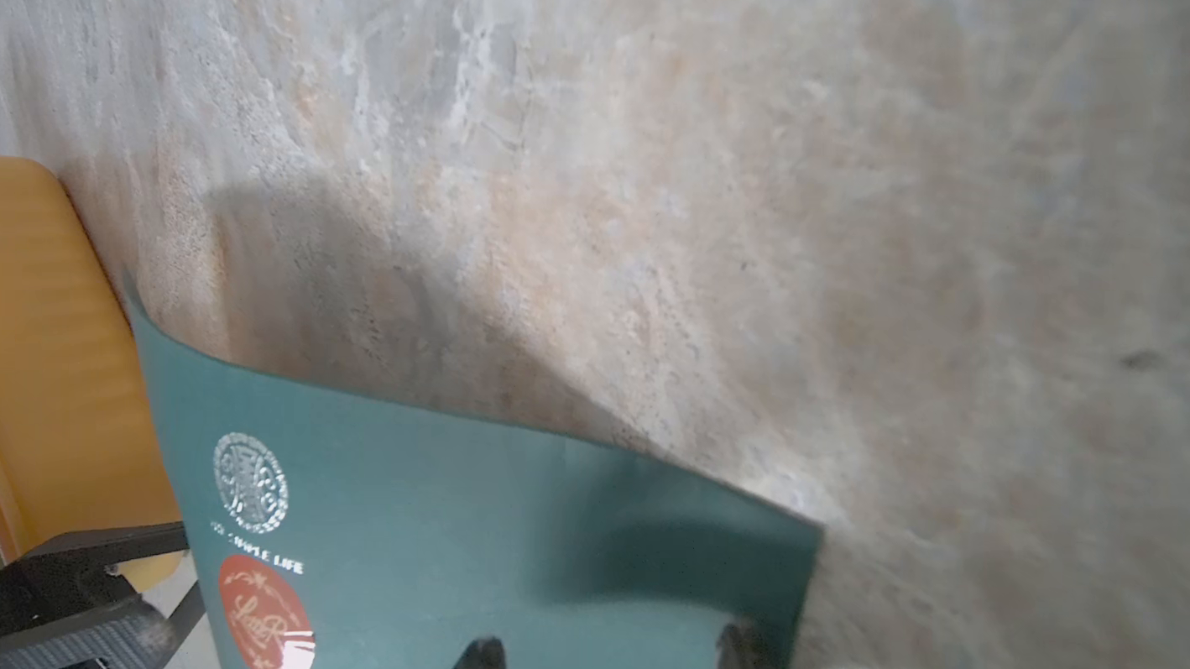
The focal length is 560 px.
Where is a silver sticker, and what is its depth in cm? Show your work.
Position in the image: (249, 484)
Edges: (229, 433), (272, 530)
Size in the image = √((272 − 229)² + (530 − 433)²) = 106 px
Actual size ≈ 2.6 cm
Depth = focal length × actual size ÷ size in the image = 560 × 2.6 ÷ 106 = 13.7 cm
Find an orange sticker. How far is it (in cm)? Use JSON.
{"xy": [266, 623], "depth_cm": 16.3}
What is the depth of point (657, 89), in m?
0.08
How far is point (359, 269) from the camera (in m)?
0.14
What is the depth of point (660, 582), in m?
0.10
